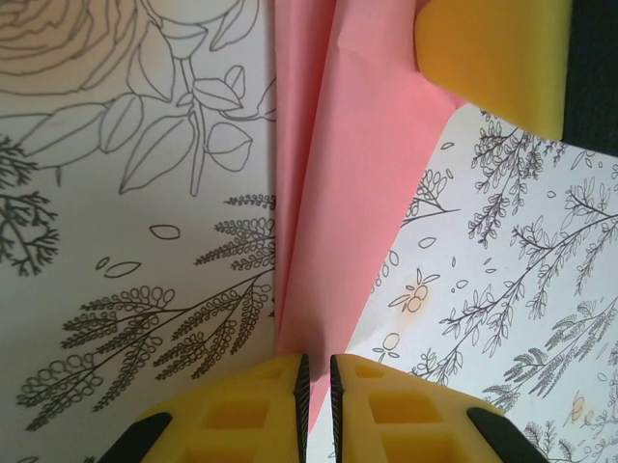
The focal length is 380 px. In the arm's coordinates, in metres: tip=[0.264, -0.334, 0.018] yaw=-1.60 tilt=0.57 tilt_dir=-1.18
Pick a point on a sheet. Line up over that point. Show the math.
Sheet: pixel (348, 193)
Going straight down, the gripper lands at: (314, 364)
Error right in the picture: about 0.008 m
Error up in the picture: about 0.044 m
Picture right, in the arm's axes = (cos(yaw), sin(yaw)) = (cos(-1.60), sin(-1.60)) = (-0.029, -1.000)
Picture up, in the arm's axes = (-sin(yaw), cos(yaw)) = (1.000, -0.029)
Move = error right * picture right + error up * picture up = 0.008 * (-0.029, -1.000) + 0.044 * (1.000, -0.029) = (0.044, -0.009) m
Target = tip + move = (0.264, -0.334) + (0.044, -0.009) = (0.308, -0.343) m
Distance to move = sqrt(0.044^2 + (-0.009)^2) = 0.045 m
Lined up before moving (within 0.02 m)? 0.045 >= 0.02, so no
